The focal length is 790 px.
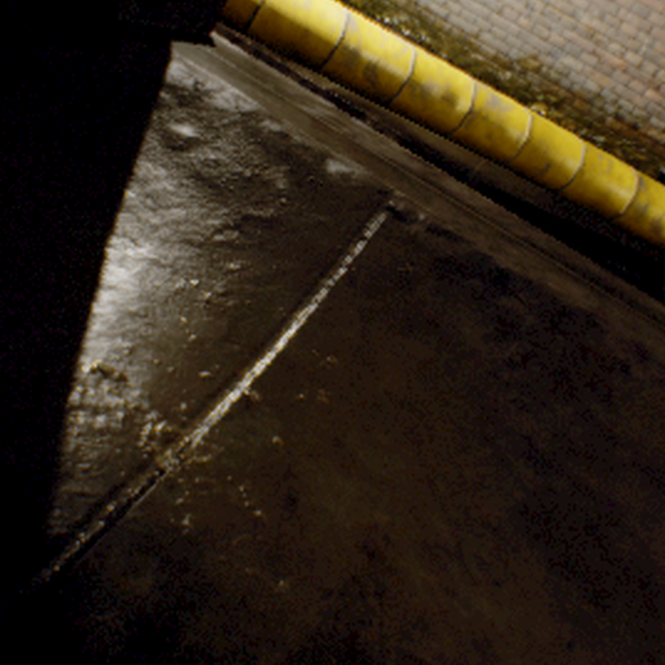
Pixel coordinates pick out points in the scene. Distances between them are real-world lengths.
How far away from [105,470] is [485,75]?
6.25 meters

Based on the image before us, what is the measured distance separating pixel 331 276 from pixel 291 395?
1.20 feet

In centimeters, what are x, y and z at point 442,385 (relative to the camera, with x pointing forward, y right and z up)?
(169, 23, -10)

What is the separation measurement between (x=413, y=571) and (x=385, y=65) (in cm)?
365

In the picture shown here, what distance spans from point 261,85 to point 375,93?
2.32m

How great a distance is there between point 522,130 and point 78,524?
4372mm

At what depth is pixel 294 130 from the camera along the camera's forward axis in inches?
81.1

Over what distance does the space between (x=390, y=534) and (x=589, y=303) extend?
0.99 meters

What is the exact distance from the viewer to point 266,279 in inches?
67.3

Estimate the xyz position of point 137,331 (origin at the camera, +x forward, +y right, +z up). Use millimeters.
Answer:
(1464, -346, 11)

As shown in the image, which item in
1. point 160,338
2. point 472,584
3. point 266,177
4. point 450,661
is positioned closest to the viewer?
point 450,661

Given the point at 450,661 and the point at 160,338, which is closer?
the point at 450,661

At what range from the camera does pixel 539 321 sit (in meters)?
1.89

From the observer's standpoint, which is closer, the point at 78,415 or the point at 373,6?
the point at 78,415

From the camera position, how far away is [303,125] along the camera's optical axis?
2186 millimetres

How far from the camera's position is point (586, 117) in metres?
6.58

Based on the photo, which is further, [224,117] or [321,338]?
[224,117]

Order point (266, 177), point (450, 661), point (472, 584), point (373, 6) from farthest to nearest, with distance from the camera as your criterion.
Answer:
point (373, 6) > point (266, 177) > point (472, 584) > point (450, 661)

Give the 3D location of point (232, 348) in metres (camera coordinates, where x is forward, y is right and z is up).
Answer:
(1.54, -0.19, -0.02)

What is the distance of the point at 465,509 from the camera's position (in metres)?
1.49

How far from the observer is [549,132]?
16.4ft

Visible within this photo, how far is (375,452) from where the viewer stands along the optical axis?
1.50 m

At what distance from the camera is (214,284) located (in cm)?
165
